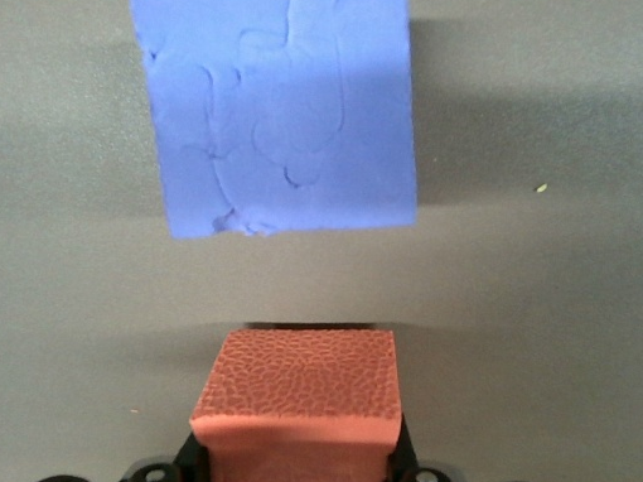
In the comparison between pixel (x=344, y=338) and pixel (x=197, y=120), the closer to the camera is pixel (x=197, y=120).
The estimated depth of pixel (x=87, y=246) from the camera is 0.186 m.
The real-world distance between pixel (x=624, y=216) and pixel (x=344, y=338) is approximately 0.108 m.
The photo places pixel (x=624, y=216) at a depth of 0.170 m.
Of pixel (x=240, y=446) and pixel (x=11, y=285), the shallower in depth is pixel (x=240, y=446).
